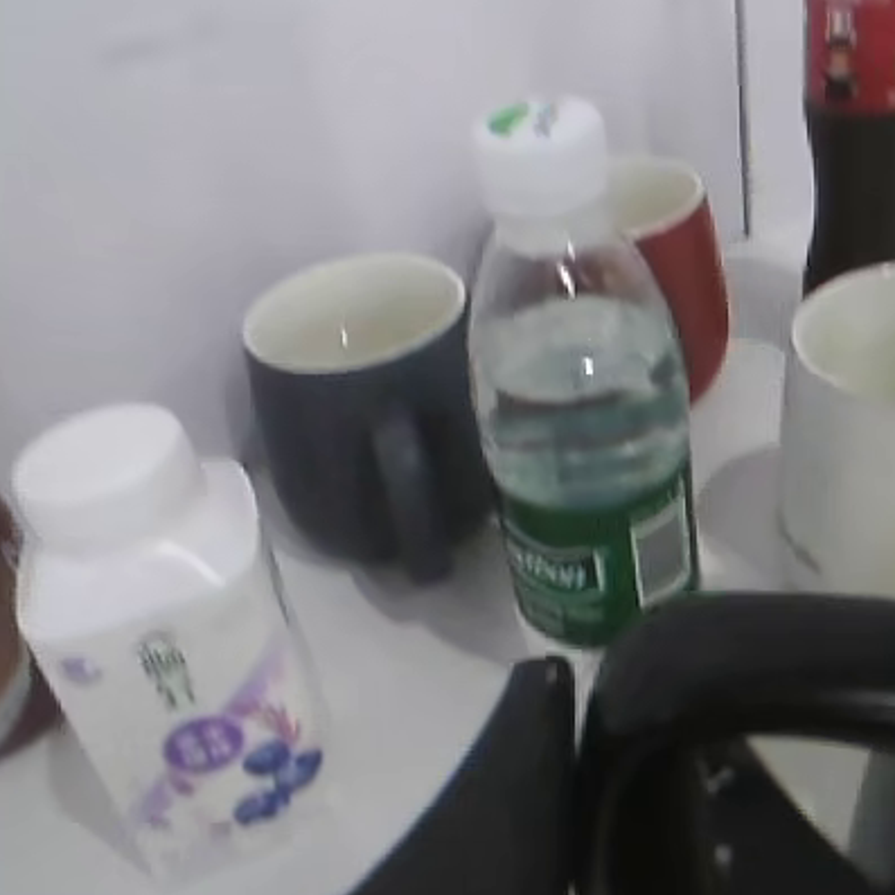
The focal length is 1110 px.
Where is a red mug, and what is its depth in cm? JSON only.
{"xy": [675, 260], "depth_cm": 42.7}
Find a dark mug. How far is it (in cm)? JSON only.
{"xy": [346, 382], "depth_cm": 35.4}
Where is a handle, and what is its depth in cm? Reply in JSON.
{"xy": [760, 661], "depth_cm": 8.5}
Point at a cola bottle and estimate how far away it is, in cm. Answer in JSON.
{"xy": [889, 113], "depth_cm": 40.8}
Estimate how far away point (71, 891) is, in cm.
30.6
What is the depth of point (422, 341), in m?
0.36
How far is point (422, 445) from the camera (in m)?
0.35
